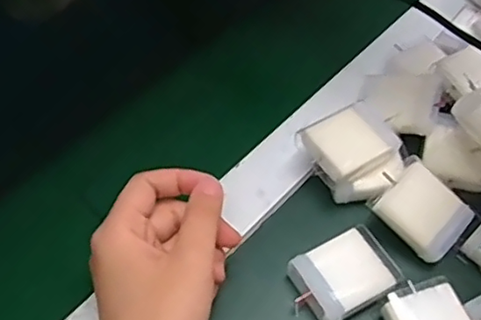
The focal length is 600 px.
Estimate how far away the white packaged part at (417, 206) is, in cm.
36.4
